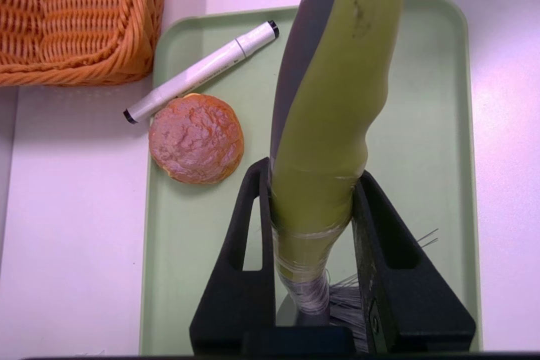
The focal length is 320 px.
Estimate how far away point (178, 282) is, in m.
0.281
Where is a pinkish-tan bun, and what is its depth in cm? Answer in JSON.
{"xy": [196, 138], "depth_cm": 23.0}
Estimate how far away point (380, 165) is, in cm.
25.9
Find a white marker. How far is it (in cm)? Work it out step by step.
Location: (199, 72)
Endpoints: (126, 118), (276, 26)
Span in the image = √((276 - 126)² + (118 - 26)²) = 176 px
True span ≈ 15.0 cm
Depth = focal length × true span / span in the image = 320 × 15.0 / 176 = 27.3 cm
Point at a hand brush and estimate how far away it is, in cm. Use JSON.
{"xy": [332, 100], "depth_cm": 9.2}
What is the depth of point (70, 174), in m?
0.315
